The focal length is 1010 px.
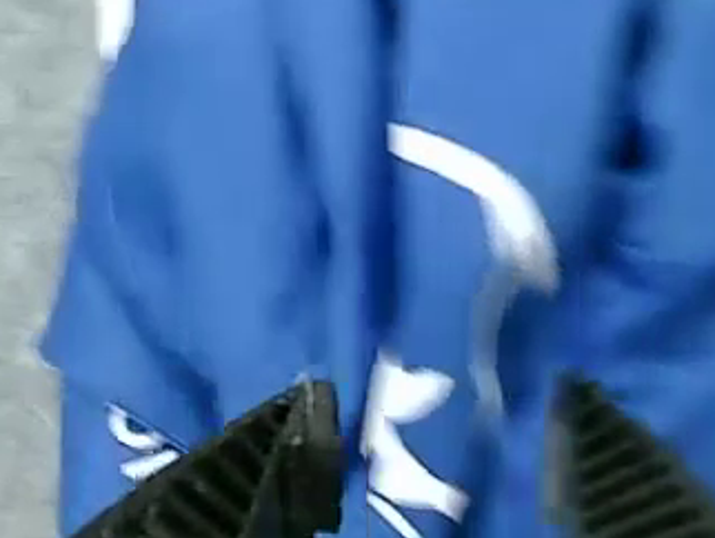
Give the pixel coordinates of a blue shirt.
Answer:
[580, 58]

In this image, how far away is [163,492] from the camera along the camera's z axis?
0.105 m

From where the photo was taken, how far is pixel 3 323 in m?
0.260

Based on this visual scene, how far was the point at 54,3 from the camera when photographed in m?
0.287

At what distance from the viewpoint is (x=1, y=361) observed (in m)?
0.257

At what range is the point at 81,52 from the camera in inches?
11.03

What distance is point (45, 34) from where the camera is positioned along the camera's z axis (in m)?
0.284

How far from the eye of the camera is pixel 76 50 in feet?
0.921
